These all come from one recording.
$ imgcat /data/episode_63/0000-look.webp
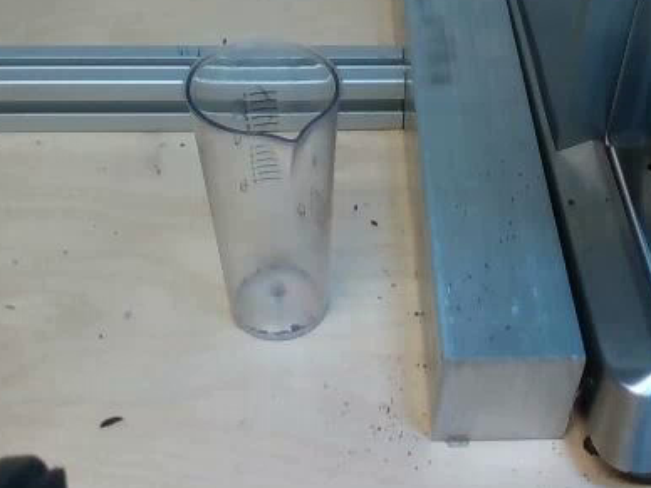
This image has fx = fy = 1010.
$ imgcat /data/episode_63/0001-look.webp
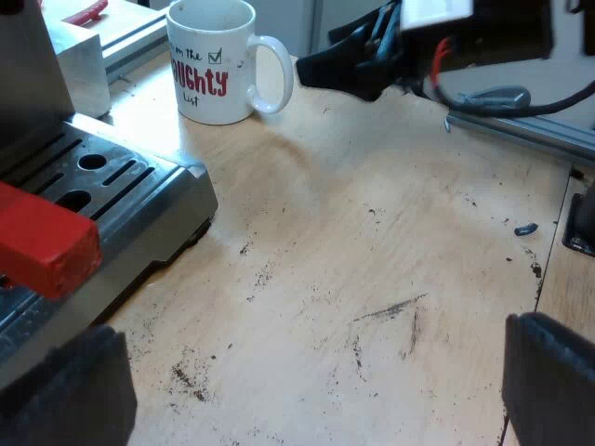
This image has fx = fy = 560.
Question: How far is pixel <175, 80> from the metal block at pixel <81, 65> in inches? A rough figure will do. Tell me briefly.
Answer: Just about 3 inches.

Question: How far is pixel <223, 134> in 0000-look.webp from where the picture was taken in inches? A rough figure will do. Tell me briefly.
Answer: Close to 14 inches.

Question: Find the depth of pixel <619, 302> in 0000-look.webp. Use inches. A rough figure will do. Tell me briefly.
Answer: Its depth is about 14 inches.

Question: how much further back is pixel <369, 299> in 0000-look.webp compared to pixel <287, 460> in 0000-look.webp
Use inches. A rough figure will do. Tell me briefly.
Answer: 2 inches.

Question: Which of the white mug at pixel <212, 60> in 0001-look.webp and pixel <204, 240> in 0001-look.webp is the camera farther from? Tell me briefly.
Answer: Probably the white mug at pixel <212, 60> in 0001-look.webp.

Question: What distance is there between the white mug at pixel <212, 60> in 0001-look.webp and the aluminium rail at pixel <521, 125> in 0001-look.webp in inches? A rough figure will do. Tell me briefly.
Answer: About 12 inches apart.

